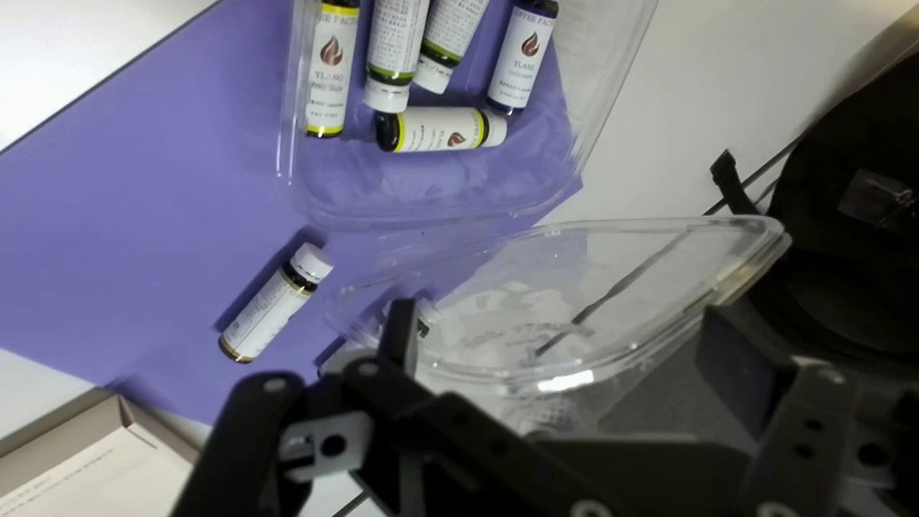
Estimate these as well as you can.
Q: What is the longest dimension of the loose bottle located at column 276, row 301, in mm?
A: Approximately 81mm.
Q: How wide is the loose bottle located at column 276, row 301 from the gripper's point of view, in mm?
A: 24mm
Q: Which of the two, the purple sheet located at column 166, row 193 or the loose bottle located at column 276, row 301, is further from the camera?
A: That's the loose bottle.
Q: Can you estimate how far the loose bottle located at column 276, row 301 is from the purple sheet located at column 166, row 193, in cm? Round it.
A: 8cm
